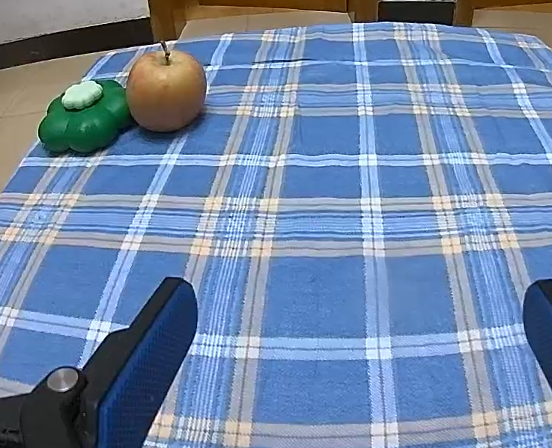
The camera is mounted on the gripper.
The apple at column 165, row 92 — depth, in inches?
about 13.3 inches
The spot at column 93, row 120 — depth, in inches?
about 14.0 inches
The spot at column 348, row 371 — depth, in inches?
about 8.4 inches
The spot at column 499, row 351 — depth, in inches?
about 8.2 inches
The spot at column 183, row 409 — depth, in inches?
about 8.1 inches
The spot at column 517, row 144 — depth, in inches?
about 12.7 inches
